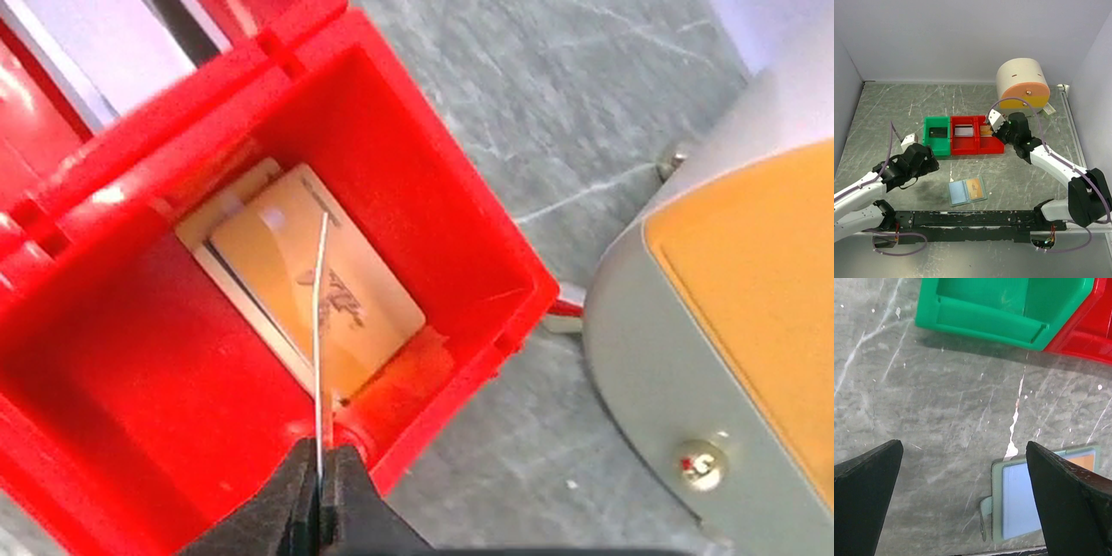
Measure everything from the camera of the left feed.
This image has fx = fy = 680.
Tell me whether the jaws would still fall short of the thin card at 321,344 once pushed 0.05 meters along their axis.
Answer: yes
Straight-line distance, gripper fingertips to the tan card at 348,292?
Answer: 0.144 meters.
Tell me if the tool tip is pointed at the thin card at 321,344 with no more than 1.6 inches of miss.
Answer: no
